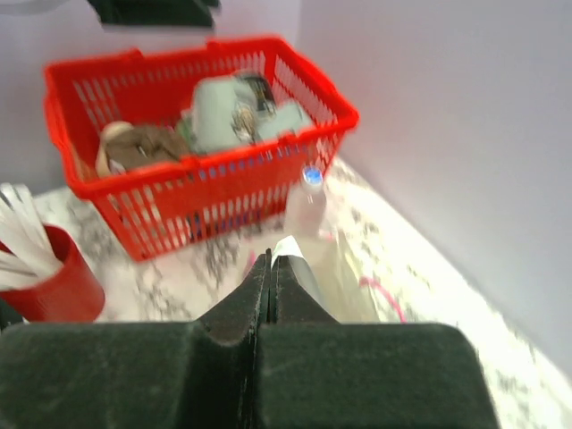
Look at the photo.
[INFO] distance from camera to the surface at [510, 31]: 0.477m.
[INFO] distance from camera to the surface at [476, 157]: 0.585m.
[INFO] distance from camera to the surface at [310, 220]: 0.572m.
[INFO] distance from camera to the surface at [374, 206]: 0.792m.
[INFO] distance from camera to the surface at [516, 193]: 0.552m.
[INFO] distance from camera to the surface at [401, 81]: 0.655m.
